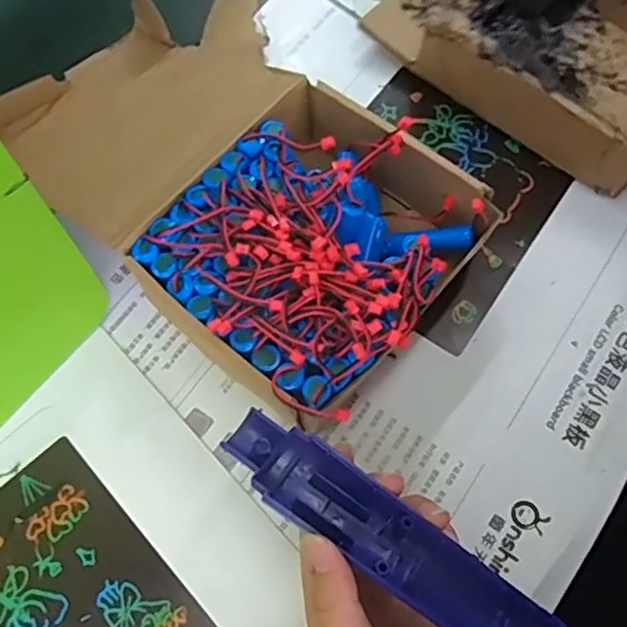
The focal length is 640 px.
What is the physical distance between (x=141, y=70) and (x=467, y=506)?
0.355 m

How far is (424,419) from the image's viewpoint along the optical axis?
0.359m

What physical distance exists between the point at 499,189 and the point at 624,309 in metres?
0.109

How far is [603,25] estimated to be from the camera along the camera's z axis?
475 mm

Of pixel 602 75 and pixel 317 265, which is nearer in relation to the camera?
pixel 317 265

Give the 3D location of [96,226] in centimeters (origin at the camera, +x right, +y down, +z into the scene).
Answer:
(-12.0, -4.8, 35.3)

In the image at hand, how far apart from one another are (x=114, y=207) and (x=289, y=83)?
0.430 feet

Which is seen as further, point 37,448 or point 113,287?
point 113,287

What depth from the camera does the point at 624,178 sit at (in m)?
0.393

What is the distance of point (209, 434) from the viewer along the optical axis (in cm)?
35.5

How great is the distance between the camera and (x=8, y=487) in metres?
0.339

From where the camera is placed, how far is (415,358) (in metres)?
0.377

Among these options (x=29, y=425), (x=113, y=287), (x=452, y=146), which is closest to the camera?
(x=29, y=425)

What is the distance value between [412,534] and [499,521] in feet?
0.259

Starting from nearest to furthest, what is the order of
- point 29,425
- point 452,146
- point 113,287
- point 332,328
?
point 332,328, point 29,425, point 113,287, point 452,146

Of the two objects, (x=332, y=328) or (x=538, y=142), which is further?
(x=538, y=142)

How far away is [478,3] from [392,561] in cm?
39.7

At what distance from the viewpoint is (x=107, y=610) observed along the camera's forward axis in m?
0.315

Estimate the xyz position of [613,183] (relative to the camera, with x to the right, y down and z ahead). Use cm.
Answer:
(18.4, -8.0, 40.2)

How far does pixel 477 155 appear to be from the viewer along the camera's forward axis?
437mm

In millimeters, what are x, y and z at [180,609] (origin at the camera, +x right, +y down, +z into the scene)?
(-67, 148, 316)

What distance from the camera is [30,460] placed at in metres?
0.347

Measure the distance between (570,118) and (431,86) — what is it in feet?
0.346
